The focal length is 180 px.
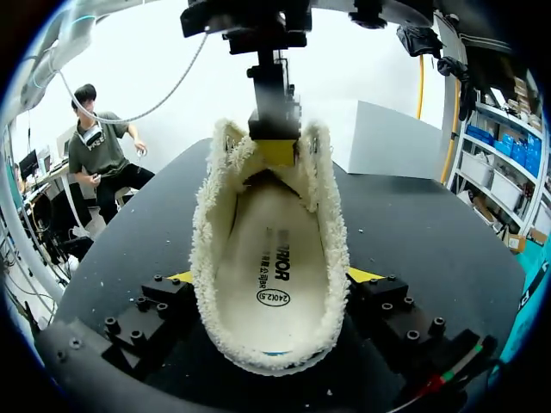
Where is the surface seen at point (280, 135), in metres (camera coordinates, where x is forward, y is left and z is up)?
(0.131, -0.002, 0.052)

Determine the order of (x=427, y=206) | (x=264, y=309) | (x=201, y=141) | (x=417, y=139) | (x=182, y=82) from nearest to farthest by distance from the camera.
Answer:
(x=264, y=309), (x=427, y=206), (x=417, y=139), (x=201, y=141), (x=182, y=82)

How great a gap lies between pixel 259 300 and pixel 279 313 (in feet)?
0.040

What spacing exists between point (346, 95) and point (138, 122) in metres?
1.858

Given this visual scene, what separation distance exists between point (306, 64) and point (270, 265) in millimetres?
1490

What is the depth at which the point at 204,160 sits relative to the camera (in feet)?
1.216

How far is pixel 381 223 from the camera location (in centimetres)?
19.0

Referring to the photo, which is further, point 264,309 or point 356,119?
point 356,119

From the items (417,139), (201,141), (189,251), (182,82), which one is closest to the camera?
(189,251)

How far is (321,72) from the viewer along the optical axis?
1.106 m

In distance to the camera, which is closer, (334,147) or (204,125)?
(334,147)

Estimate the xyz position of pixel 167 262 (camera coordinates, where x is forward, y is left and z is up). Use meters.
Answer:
(0.129, 0.094, -0.050)

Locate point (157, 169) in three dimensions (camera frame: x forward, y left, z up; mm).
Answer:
(1456, 1149, 342)

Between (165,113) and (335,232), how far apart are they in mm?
1699

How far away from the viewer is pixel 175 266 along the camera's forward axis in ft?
0.418

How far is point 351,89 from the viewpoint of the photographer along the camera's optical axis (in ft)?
3.852

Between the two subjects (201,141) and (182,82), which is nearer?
(201,141)

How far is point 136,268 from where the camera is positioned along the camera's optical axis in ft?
0.384

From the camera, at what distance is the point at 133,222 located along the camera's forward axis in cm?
17.1

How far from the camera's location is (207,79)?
43.71 inches

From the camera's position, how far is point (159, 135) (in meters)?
1.301

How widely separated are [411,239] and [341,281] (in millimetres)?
153

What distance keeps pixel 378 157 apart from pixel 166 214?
367mm
